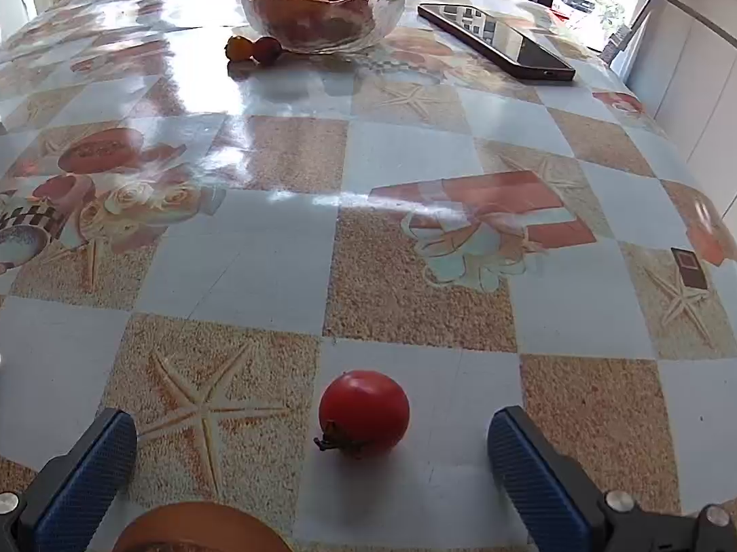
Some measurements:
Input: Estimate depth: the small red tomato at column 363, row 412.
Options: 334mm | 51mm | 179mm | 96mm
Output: 96mm
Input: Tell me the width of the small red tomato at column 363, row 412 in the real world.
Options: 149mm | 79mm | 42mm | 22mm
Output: 22mm
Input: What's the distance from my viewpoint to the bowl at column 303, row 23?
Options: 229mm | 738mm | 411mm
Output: 229mm
